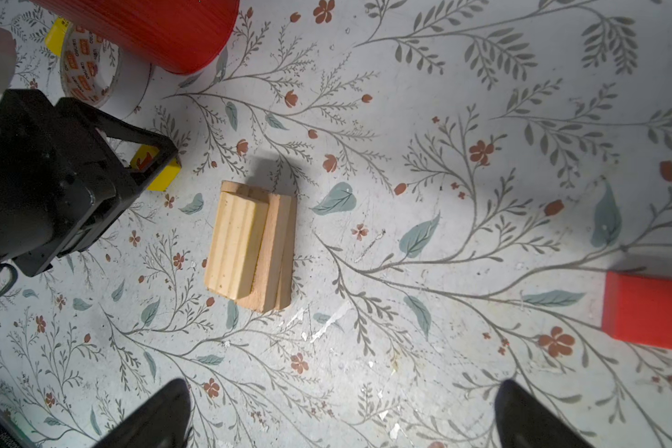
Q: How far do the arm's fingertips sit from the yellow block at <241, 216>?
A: 12.7 cm
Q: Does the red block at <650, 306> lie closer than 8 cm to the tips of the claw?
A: no
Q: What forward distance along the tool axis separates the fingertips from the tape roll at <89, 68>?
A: 28.0 cm
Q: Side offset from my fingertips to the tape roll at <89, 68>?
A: left 24.9 cm
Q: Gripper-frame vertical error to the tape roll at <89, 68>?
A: up 7.6 cm
